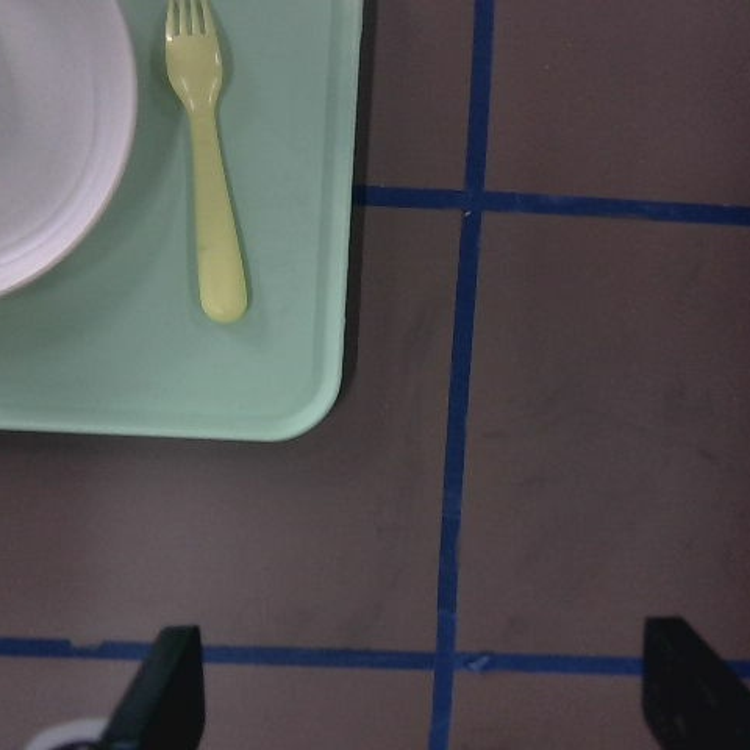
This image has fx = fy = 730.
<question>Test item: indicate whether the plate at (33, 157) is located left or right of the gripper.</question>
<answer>Should be left.</answer>
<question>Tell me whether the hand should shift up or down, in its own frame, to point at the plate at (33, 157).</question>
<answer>You'd move up.</answer>
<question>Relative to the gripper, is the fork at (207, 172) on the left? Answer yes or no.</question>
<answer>Yes.</answer>
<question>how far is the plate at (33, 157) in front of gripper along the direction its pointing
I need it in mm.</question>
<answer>Close to 202 mm.</answer>
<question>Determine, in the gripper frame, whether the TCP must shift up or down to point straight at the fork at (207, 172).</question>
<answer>Move the gripper up.</answer>
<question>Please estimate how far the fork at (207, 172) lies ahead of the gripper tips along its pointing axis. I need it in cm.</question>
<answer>20.5 cm forward.</answer>
